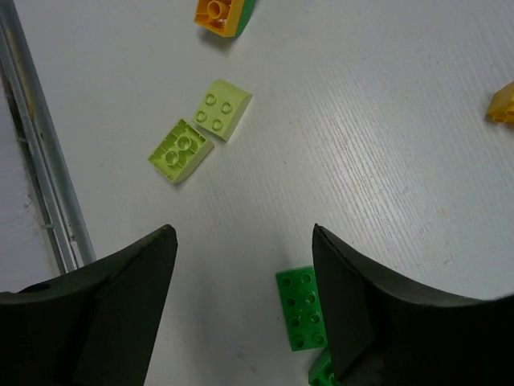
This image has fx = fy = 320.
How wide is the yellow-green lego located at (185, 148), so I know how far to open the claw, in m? 0.047 metres
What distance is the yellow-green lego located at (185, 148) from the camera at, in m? 0.275 metres
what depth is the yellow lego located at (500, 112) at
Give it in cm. 23.3 centimetres
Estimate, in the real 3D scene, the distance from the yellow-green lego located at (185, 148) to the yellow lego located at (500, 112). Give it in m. 0.250 metres
